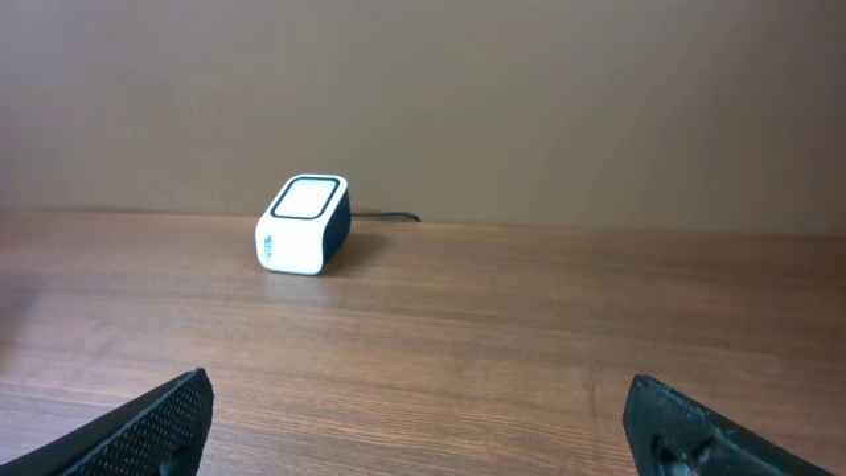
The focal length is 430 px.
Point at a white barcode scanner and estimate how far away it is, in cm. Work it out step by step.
Position in the image: (304, 222)
Opposite edges: (257, 224), (349, 224)
Apparent size = 349 − 257 = 92 px
Real size ≈ 11.2 cm
Depth = focal length × real size ÷ apparent size = 430 × 11.2 ÷ 92 = 52.3 cm
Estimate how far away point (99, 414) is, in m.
0.332
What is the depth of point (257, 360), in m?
0.381
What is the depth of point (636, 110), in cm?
52.4
